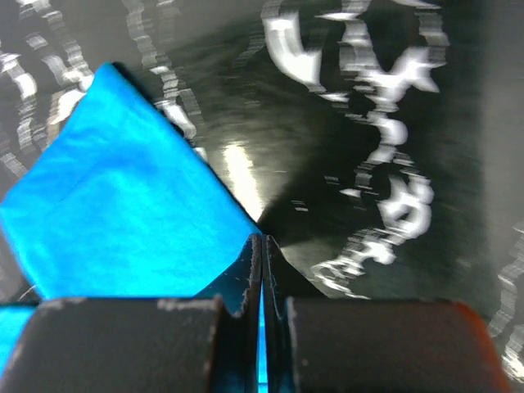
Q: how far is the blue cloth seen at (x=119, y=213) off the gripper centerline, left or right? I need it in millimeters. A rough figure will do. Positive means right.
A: -70
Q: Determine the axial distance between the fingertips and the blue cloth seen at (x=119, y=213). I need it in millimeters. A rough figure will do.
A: 15
